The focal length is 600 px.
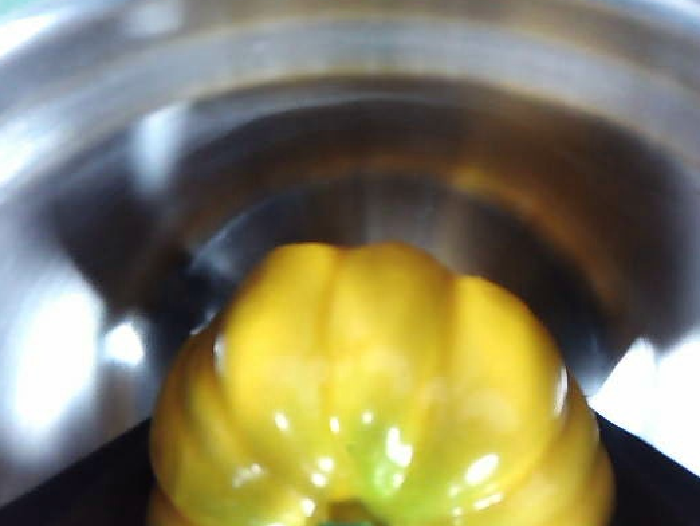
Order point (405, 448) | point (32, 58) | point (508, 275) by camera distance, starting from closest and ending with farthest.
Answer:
point (405, 448)
point (32, 58)
point (508, 275)

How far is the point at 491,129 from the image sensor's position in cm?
10.5

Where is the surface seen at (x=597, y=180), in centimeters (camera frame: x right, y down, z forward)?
(4.4, -1.5, 10.8)

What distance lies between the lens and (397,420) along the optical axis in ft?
0.240

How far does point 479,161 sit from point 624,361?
0.055 meters

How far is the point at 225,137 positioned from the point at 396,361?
0.192ft

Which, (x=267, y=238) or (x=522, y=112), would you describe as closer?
(x=522, y=112)

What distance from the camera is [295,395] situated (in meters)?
0.077

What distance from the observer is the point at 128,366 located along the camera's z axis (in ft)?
0.460

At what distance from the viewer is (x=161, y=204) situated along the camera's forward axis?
0.124 metres

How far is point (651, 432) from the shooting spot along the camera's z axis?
5.17 inches

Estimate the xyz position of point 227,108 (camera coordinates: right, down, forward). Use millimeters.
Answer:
(-21, -27, 106)

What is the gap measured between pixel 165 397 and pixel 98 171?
0.153ft

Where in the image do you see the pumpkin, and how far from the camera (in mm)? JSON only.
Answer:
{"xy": [382, 430], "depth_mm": 73}

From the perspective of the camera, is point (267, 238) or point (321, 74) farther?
point (267, 238)

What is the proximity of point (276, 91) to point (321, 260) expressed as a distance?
1.30 inches

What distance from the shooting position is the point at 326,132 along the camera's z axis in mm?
115

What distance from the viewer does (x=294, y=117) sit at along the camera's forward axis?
111mm
